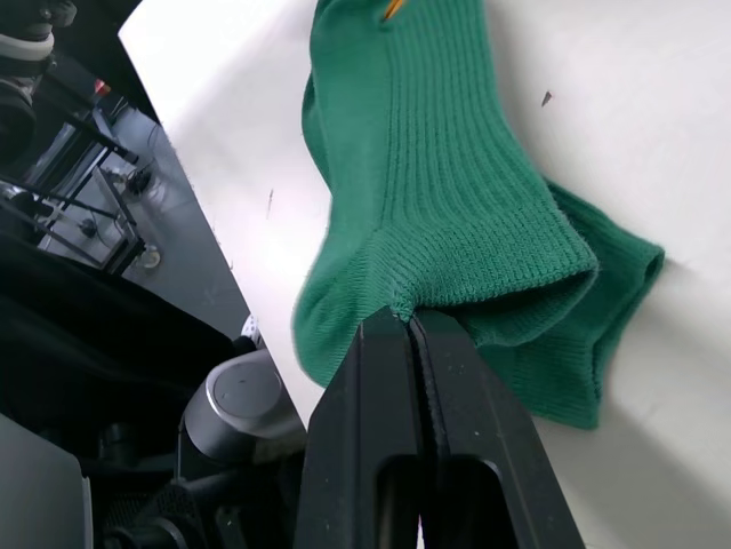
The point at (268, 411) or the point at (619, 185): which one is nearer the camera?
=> point at (619, 185)
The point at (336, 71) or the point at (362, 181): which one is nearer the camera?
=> point at (362, 181)
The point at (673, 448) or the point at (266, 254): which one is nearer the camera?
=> point at (673, 448)
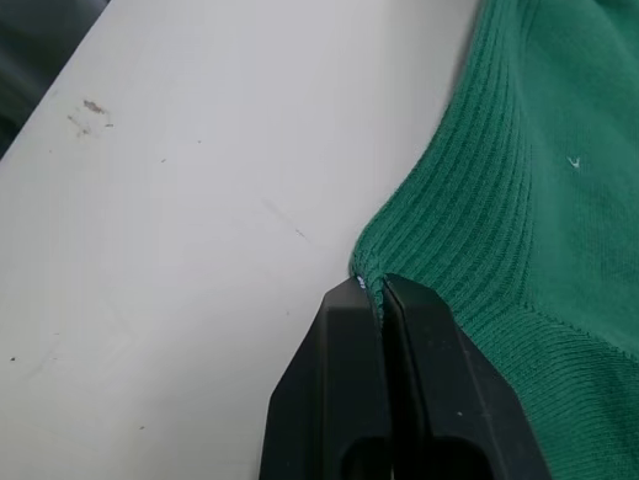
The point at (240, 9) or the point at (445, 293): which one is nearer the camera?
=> point at (445, 293)
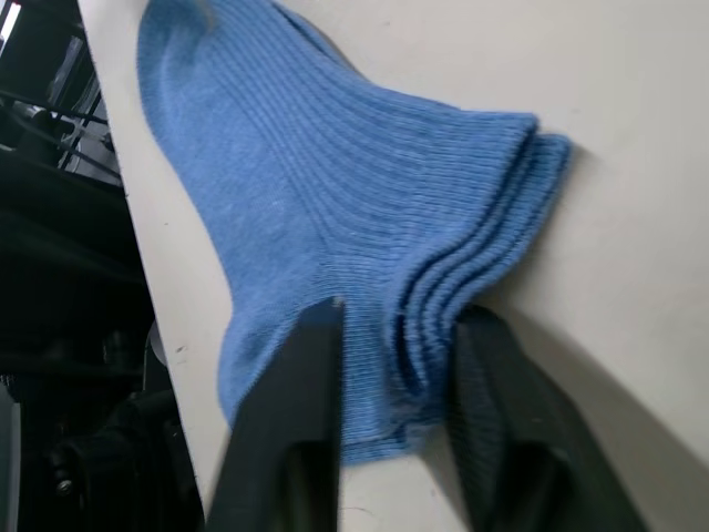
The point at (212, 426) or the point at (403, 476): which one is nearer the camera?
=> point at (403, 476)
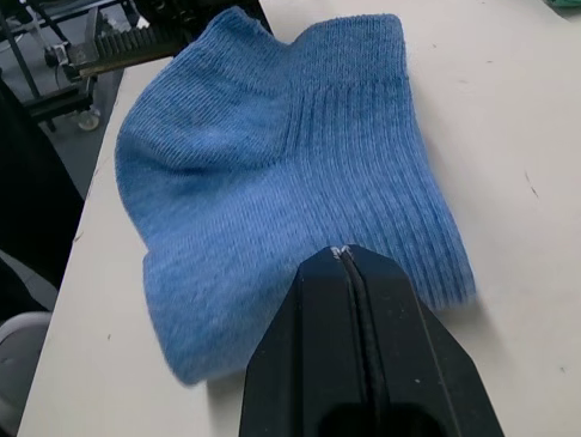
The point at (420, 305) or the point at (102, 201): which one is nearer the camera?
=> point at (420, 305)
